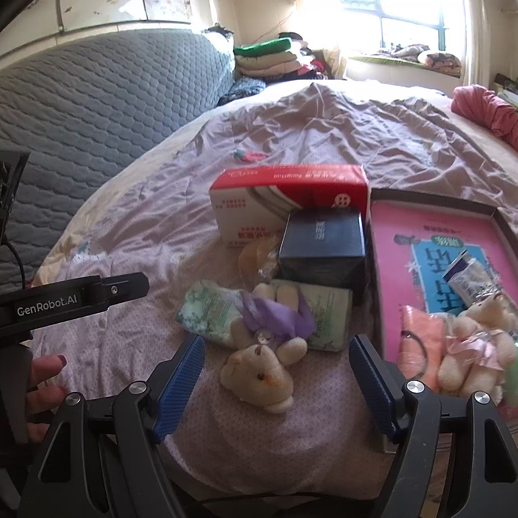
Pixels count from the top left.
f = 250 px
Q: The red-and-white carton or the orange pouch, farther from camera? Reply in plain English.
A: Between the red-and-white carton and the orange pouch, the greater distance from the camera belongs to the red-and-white carton.
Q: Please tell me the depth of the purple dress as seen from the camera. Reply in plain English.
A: Relative to the camera, the purple dress sits at a depth of 18.0 centimeters.
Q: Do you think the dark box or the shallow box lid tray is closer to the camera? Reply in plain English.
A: Between the dark box and the shallow box lid tray, the one closer to the camera is the dark box.
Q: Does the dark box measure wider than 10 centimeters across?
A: no
